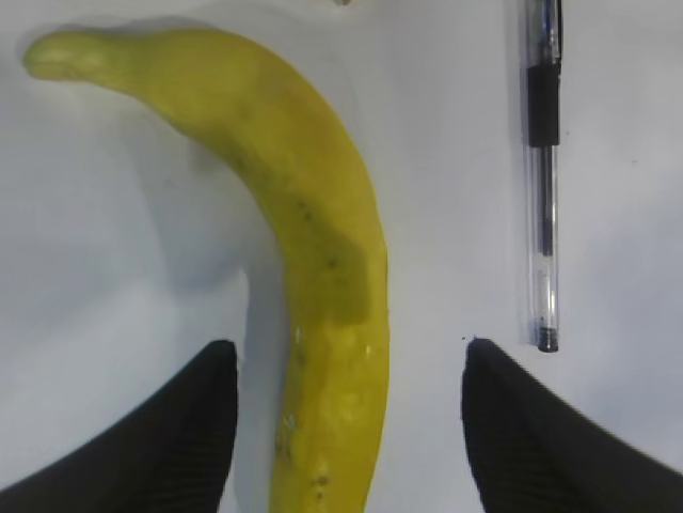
closest to lens, point (554, 456) or the banana @ (319, 245): point (554, 456)
point (306, 92) distance from the banana @ (319, 245) (cm): 4.5
camera depth of point (127, 450) (cm): 7.6
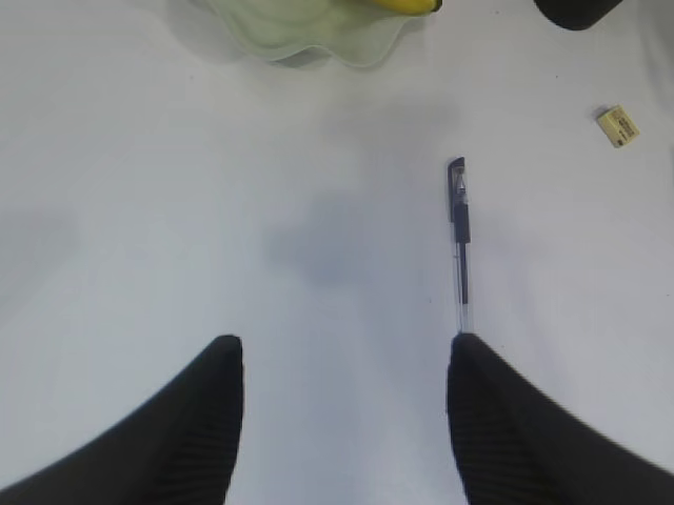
point (592, 162) distance from the eraser @ (618, 125) (cm): 4.0
camera depth of point (592, 162) (cm): 45.0
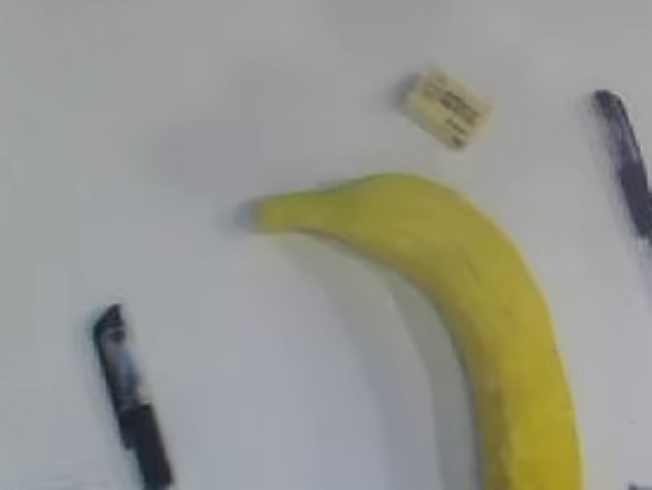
the banana @ (490, 356) distance from point (144, 234) (cm): 14.2
camera depth of point (594, 316) (cm): 48.9
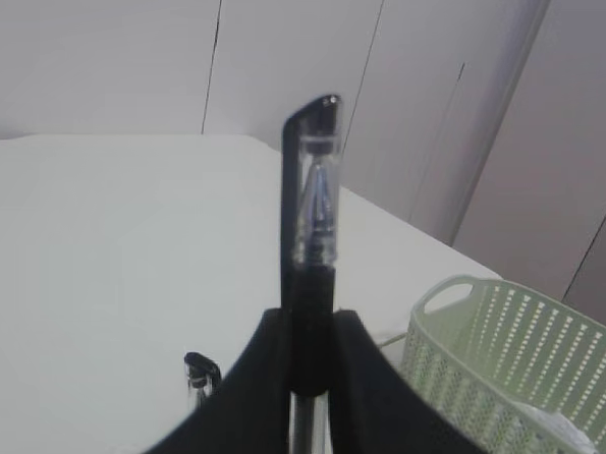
the black capped pen @ (311, 227) distance from point (575, 411) (cm): 38.4
camera depth of the black capped pen @ (311, 227) (cm): 10.9
